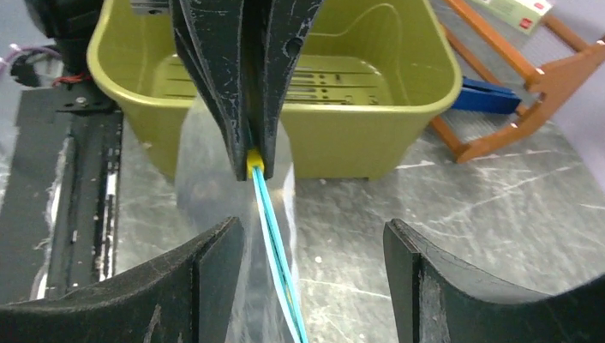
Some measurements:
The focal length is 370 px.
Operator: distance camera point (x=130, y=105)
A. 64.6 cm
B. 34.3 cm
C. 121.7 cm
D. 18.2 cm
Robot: B
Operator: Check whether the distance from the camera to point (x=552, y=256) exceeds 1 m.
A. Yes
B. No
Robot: B
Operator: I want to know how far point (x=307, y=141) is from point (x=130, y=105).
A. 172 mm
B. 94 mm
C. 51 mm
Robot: A
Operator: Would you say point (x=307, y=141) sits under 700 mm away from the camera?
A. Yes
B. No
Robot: A
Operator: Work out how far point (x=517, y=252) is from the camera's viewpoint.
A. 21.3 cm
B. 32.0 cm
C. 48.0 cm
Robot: C
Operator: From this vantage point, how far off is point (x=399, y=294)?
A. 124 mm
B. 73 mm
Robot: A
